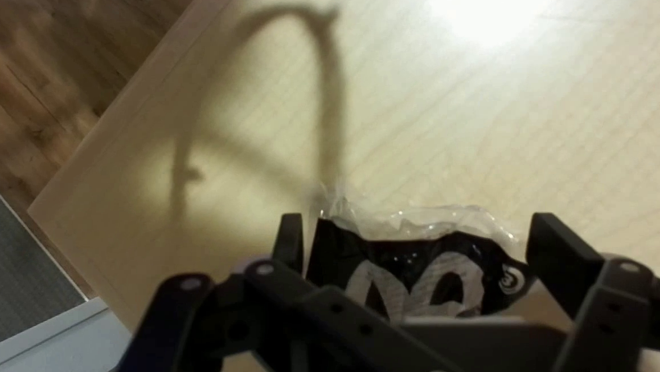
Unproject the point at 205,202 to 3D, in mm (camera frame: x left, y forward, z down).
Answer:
(77, 261, 10)

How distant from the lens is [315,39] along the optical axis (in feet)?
0.765

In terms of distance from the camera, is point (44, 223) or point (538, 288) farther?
point (44, 223)

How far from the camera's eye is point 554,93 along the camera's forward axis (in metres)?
0.206

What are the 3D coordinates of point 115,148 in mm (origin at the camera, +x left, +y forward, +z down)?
(138, 274, -24)

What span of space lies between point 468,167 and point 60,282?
1.432 meters

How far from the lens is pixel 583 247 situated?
0.127 meters

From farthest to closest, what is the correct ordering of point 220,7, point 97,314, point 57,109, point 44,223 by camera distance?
point 57,109, point 97,314, point 44,223, point 220,7

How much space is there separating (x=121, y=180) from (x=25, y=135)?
126.0 centimetres

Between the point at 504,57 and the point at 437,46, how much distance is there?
0.112 feet

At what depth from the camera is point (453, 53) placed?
216mm

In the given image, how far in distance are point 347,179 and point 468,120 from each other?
7.2cm

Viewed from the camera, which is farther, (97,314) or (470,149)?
(97,314)

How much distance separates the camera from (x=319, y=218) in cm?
21.9

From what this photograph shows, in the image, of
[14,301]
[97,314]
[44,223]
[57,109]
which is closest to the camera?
[44,223]

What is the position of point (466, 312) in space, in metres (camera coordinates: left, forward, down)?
(-0.061, 0.186, 0.057)

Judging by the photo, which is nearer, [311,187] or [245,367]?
[311,187]

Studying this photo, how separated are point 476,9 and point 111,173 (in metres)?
0.241

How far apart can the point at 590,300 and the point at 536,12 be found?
0.164m

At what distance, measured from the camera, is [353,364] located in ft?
0.256

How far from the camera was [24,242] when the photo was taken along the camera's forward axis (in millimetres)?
1317

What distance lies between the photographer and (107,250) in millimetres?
285

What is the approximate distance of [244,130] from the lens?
249mm
